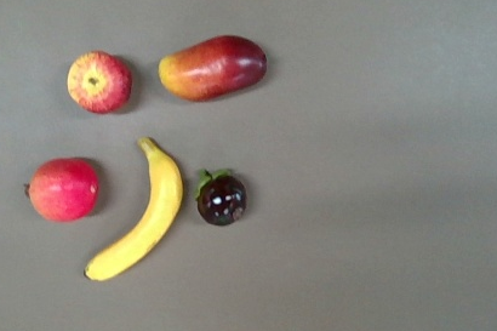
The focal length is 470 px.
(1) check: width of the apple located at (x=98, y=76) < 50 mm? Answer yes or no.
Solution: no
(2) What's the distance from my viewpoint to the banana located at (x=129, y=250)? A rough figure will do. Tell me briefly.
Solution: Estimated at 571 mm.
